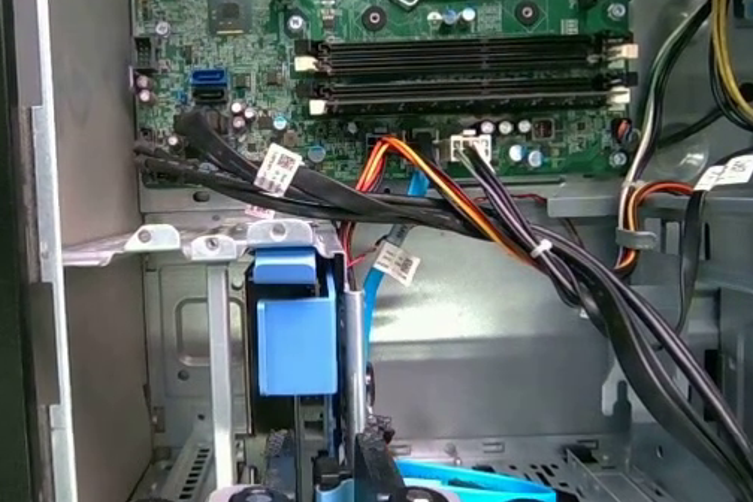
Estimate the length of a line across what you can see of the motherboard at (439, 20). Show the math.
Real size ≈ 24.3 cm
Opposite edges: (133, 20), (628, 20)
Apparent size = 628 - 133 = 495 px
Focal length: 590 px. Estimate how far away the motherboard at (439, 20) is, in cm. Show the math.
Distance = focal length * real size / apparent size = 590 * 24.3 / 495 = 29.0 cm
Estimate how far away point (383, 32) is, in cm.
28.9
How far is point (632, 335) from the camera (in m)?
0.206
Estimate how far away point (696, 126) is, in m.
0.294
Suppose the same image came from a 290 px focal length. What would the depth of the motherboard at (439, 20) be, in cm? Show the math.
Distance = focal length * real size / apparent size = 290 * 24.3 / 495 = 14.2 cm
